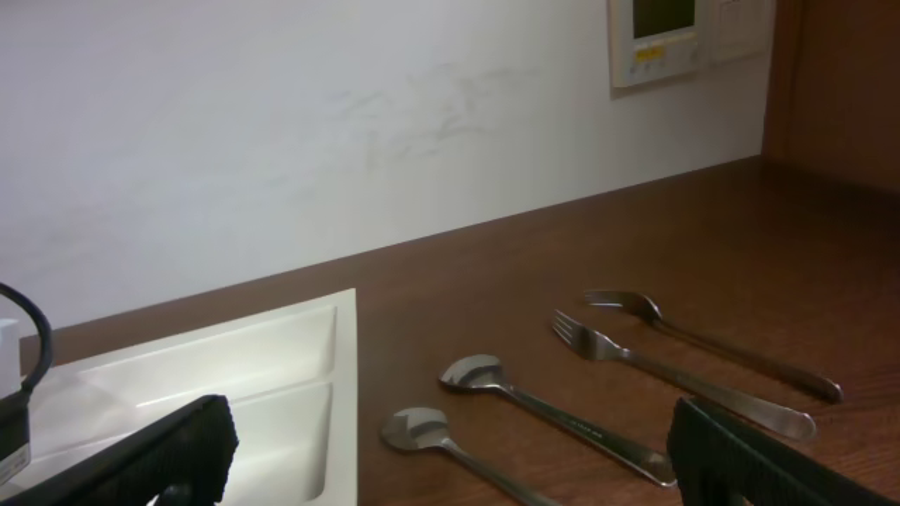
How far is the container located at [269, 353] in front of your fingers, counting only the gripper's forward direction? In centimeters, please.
About 26.7 cm.
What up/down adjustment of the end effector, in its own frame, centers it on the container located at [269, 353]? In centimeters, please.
18.7 cm down.
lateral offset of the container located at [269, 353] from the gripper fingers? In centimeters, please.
16.3 cm to the left.
